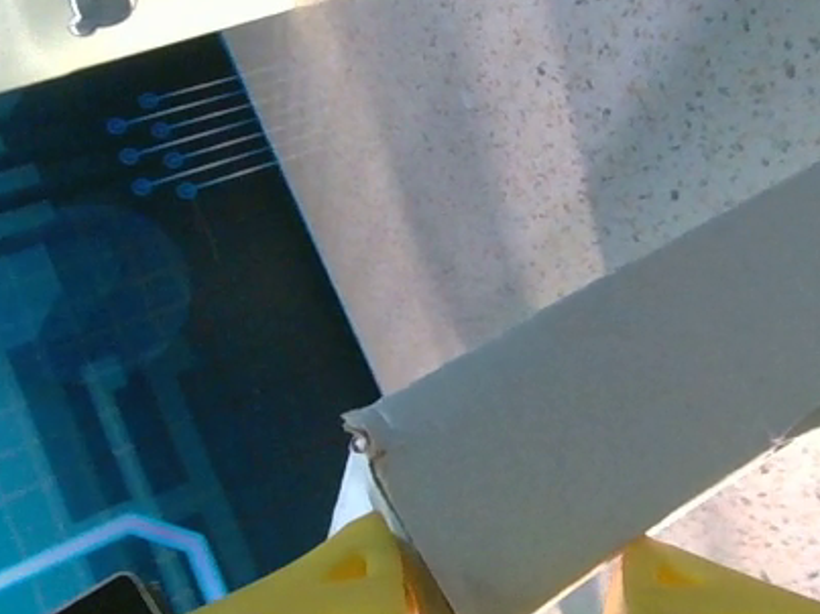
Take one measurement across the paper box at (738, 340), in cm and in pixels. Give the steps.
Actual size ≈ 2.7 cm
Opposite edges: (682, 235), (788, 434)
Apparent size = sqrt((788 - 682)^2 + (434 - 235)^2) = 225 px
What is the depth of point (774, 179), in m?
0.199
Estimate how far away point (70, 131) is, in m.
0.809
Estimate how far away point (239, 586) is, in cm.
73.3
